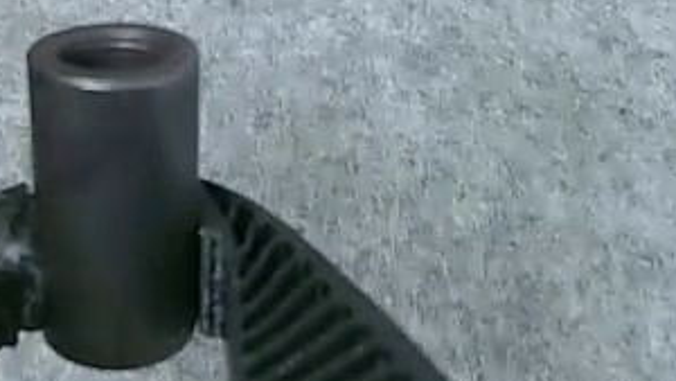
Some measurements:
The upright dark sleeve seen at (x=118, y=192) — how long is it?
roughly 4.1 cm
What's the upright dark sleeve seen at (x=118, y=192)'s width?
roughly 1.9 cm
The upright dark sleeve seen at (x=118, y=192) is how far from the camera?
roughly 11.4 cm
